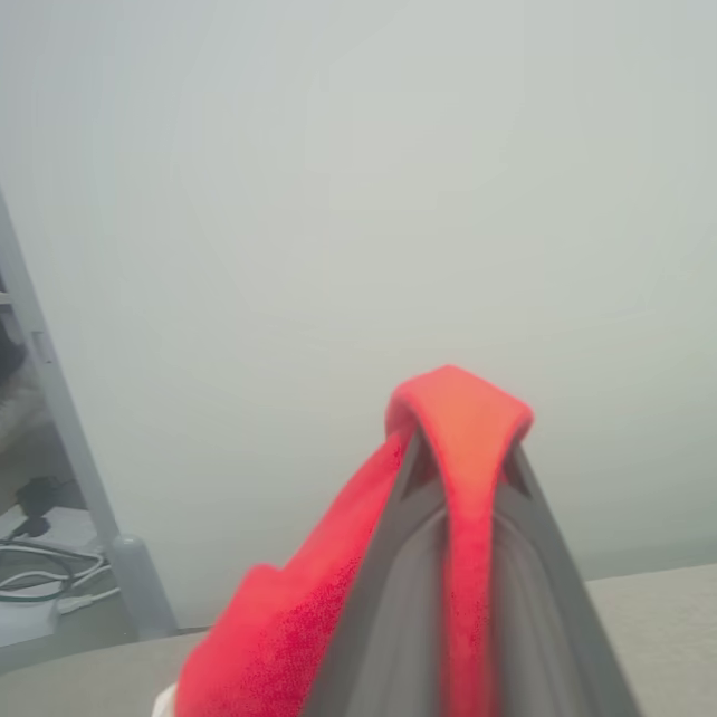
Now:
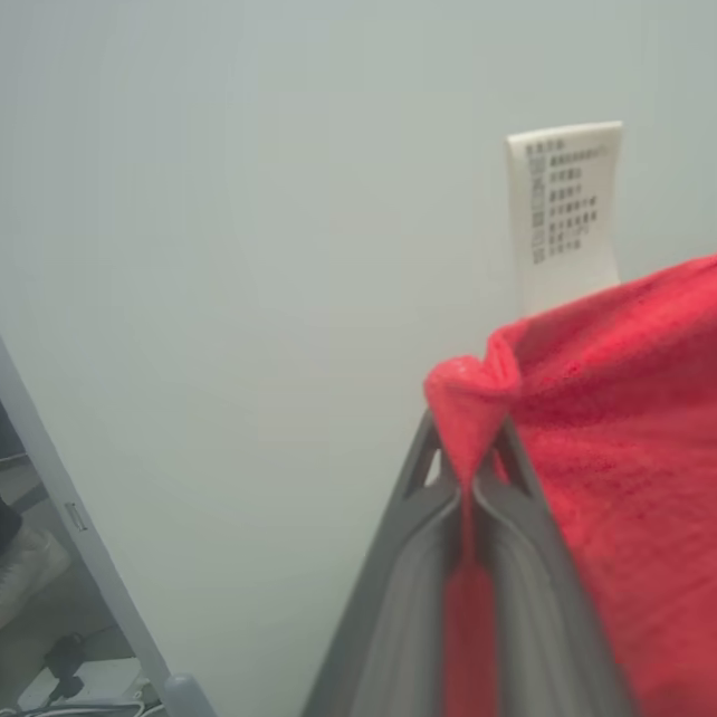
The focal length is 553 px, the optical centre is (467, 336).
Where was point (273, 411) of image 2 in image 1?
[265, 284]
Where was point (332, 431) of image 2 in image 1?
[325, 320]
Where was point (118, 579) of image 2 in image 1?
[78, 425]
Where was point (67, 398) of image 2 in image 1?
[47, 221]
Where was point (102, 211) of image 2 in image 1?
[110, 14]
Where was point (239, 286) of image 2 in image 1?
[249, 134]
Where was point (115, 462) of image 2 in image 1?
[90, 303]
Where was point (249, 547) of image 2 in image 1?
[218, 423]
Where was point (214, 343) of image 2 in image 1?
[213, 194]
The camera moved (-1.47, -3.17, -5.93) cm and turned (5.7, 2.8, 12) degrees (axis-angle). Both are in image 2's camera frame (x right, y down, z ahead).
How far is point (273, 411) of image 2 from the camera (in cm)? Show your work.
Match in image 1: (265, 284)
Lens distortion: small
Without the rotation = (265, 284) rotated by (-5.7, -2.8, -12) degrees = (233, 385)
Shift in x = 233 - 273 = -40 px
Pixels from centre = 233 - 467 = -234 px
Depth = (focal length × move right - pixels from centre × move ahead) / shift = (553 × (-1.47) - (-234) × (-5.93)) / (-40) = (-812.91 - 1387.62) / (-40) = -2200.53 / (-40) = 55.0 cm
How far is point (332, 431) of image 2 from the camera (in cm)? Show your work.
Match in image 1: (325, 320)
Lens distortion: small
Without the rotation = (325, 320) rotated by (-5.7, -2.8, -12) degrees = (301, 408)
Shift in x = 301 - 332 = -31 px
Pixels from centre = 301 - 467 = -166 px
Depth = (focal length × move right - pixels from centre × move ahead) / shift = (553 × (-1.47) - (-166) × (-5.93)) / (-31) = (-812.91 - 984.38) / (-31) = -1797.29 / (-31) = 58.0 cm
